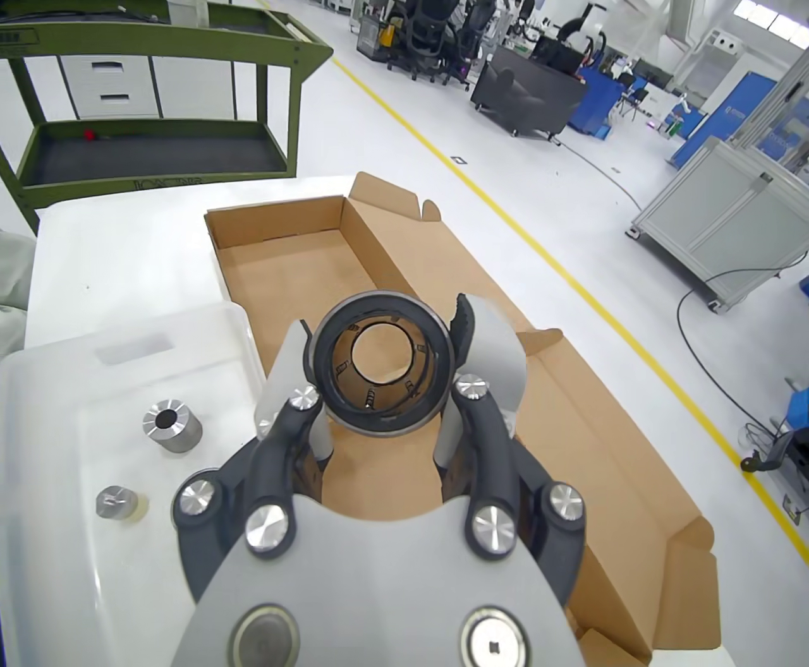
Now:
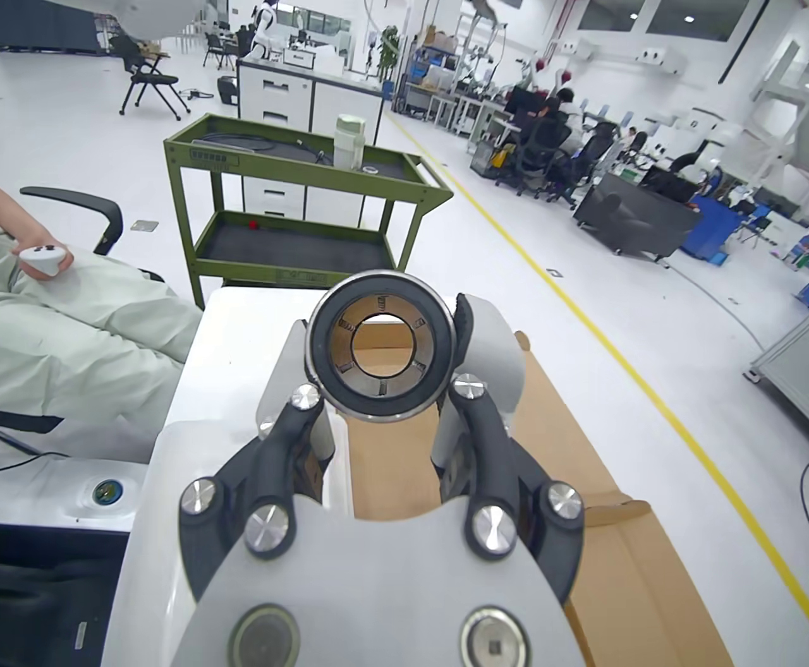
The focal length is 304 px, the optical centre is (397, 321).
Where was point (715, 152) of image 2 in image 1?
[598, 16]
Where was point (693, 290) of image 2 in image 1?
[581, 165]
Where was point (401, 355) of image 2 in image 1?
[308, 241]
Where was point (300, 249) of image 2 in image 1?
[159, 155]
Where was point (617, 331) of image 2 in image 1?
[520, 210]
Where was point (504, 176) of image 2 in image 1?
[396, 58]
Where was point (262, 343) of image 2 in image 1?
[130, 256]
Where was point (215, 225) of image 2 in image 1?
[39, 143]
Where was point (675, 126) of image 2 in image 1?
out of view
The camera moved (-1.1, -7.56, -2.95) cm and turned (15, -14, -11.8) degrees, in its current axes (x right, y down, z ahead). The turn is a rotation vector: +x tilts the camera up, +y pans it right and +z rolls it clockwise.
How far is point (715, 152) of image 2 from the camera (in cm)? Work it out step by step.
Match in image 1: (598, 16)
Lens distortion: too large to triangulate
Estimated depth: about 260.5 cm
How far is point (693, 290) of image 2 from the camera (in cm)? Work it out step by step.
Match in image 1: (581, 165)
Lens distortion: too large to triangulate
Estimated depth: about 303.7 cm
